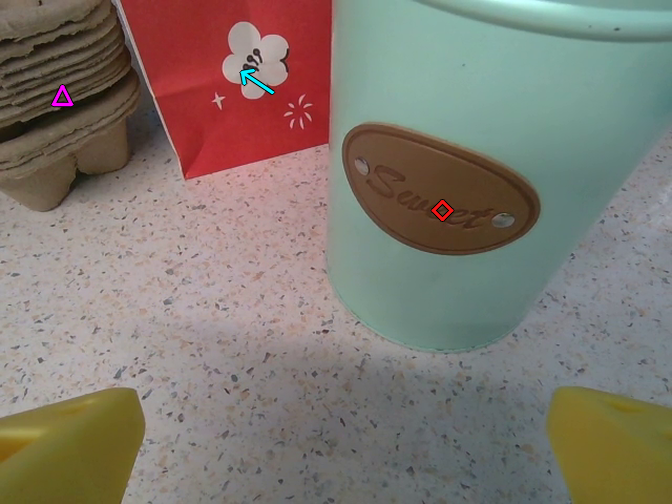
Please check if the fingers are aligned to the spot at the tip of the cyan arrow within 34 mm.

No

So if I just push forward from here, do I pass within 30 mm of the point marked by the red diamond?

No

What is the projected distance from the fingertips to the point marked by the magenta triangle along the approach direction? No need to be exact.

117 mm or so.

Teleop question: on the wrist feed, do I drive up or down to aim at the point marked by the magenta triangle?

Up, in the camera frame.

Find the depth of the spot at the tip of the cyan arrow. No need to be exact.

I'd estimate 207 mm.

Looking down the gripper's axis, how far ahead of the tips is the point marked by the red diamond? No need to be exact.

Still 38 mm.

